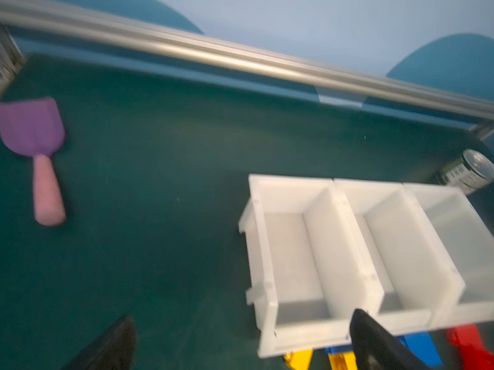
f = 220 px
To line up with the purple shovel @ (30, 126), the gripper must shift left.
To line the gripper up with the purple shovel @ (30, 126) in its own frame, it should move 27.8 centimetres to the left and 3.3 centimetres up.
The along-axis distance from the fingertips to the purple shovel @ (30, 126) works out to 23.5 centimetres.
